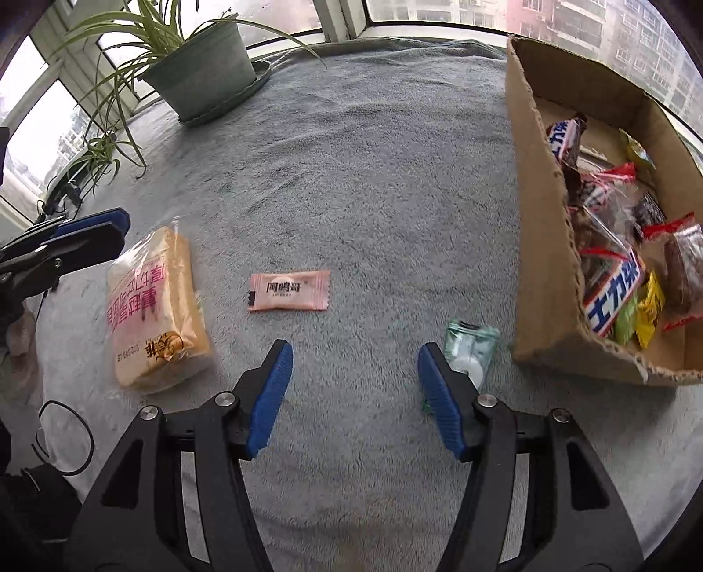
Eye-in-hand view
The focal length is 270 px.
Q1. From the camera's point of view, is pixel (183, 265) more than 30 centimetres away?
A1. no

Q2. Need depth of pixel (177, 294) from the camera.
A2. 14.0 centimetres

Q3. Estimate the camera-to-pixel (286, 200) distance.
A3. 17.9 centimetres

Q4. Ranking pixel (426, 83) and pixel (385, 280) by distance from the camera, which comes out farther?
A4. pixel (426, 83)

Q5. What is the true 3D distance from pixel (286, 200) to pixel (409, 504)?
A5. 19.6 centimetres

